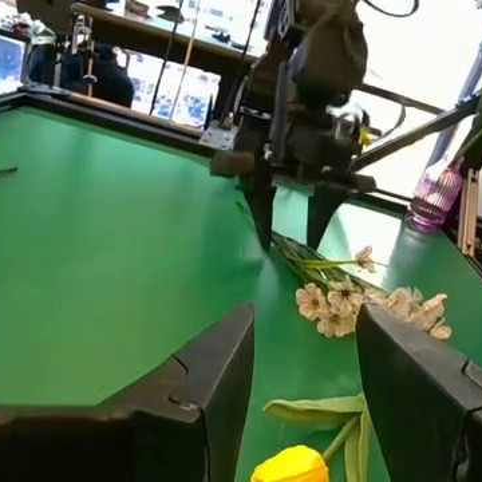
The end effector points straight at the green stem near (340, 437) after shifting 1.5 inches to the right and 6.4 inches down.
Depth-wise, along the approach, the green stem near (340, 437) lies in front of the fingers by 5.1 inches.
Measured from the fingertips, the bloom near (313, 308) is 12.1 inches away.
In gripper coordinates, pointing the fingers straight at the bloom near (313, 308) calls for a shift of 1.2 inches to the right and 5.6 inches down.
